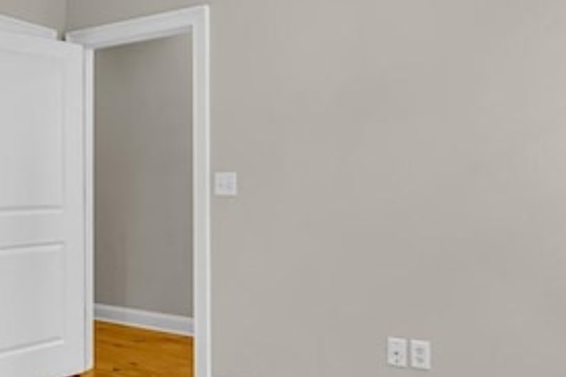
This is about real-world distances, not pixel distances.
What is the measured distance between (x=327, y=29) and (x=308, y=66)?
19 cm

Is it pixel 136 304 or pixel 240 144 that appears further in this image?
pixel 136 304

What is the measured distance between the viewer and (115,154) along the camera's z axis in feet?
16.8

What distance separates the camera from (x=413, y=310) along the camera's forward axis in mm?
2914

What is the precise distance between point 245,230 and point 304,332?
0.58m

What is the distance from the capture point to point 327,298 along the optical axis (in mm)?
3073

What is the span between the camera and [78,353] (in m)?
3.64

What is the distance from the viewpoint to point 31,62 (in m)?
3.30

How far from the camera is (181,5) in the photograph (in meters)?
3.35

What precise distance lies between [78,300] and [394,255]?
190cm

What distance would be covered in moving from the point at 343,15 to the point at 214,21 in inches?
27.2

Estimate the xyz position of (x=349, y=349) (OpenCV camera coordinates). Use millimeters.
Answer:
(276, 743, 3029)

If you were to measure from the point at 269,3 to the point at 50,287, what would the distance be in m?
2.02

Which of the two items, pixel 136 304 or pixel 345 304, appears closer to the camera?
pixel 345 304

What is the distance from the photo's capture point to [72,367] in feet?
11.8

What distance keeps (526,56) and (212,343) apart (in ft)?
6.51

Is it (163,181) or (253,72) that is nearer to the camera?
(253,72)

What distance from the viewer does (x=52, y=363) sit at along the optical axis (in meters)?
3.45

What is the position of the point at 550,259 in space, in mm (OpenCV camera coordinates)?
(999, 270, 2713)

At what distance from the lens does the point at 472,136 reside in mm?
2816

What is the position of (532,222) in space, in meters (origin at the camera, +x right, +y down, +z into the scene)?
(0.94, 0.13, 2.74)
